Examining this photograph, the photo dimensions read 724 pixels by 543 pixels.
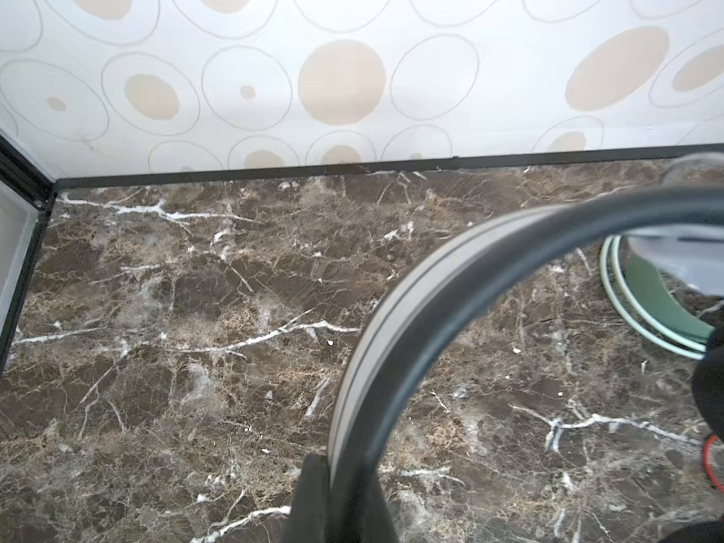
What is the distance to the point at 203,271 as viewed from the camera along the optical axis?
41.7 centimetres

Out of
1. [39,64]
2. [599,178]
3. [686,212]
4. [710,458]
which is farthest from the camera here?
[599,178]

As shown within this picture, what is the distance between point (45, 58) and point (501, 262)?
1.611 feet

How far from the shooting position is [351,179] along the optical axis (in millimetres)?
485

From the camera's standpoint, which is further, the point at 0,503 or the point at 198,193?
the point at 198,193

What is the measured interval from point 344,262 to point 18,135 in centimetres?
43.5

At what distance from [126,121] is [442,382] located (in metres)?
0.473

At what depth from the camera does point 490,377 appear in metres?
0.392

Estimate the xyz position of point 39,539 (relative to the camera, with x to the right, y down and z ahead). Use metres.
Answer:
(-0.297, 0.230, 0.299)

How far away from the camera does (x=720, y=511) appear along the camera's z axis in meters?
0.357

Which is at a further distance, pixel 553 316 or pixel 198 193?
pixel 198 193

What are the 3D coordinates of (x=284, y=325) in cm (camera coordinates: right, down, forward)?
(-9.0, 5.8, 39.7)

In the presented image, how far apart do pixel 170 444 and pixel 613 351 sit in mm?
483

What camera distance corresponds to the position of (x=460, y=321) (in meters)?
0.066

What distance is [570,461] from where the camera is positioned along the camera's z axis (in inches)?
14.32

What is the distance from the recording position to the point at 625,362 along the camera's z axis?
0.410 m

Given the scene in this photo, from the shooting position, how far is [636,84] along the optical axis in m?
0.475

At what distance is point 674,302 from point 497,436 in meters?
0.226

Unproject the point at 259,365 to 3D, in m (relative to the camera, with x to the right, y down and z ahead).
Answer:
(-0.113, 0.096, 0.377)

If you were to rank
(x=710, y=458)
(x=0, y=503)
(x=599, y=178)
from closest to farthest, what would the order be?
(x=0, y=503), (x=710, y=458), (x=599, y=178)

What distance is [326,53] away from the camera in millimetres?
385

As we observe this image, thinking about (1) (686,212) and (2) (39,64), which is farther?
(2) (39,64)

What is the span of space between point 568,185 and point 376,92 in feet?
0.943
